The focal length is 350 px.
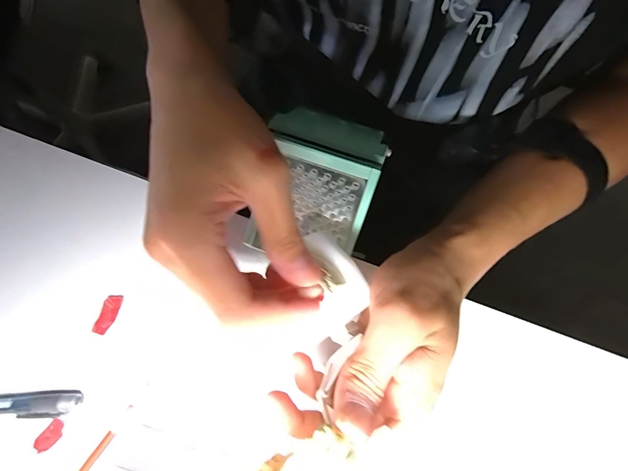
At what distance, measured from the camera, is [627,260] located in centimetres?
105.2

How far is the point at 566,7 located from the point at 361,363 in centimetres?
24.7

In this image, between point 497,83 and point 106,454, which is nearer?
point 106,454

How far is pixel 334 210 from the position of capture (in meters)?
0.223

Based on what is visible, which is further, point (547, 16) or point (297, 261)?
point (547, 16)

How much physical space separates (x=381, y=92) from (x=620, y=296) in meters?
1.101

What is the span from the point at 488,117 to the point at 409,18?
10.9cm

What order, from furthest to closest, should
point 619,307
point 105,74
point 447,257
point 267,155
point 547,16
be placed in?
point 105,74 > point 619,307 > point 547,16 > point 447,257 > point 267,155

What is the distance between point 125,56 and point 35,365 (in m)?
1.300

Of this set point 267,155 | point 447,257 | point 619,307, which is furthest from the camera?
point 619,307

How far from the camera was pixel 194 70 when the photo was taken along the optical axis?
0.168 metres

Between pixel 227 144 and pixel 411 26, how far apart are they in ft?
0.767

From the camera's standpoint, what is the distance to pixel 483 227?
20.6cm

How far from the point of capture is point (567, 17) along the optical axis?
8.55 inches

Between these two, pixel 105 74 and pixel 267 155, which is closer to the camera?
pixel 267 155

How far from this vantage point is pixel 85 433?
9.51 inches

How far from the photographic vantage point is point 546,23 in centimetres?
22.8

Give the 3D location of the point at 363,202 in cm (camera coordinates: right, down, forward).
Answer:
(3.1, -2.0, 21.4)

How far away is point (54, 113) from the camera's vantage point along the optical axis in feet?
3.558

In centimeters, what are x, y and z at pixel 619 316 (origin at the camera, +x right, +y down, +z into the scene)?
(87.2, 23.1, 99.1)

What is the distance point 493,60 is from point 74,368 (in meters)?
0.385

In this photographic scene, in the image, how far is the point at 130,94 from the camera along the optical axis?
125.0 cm

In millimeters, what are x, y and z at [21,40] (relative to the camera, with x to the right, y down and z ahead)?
(-621, -416, 740)
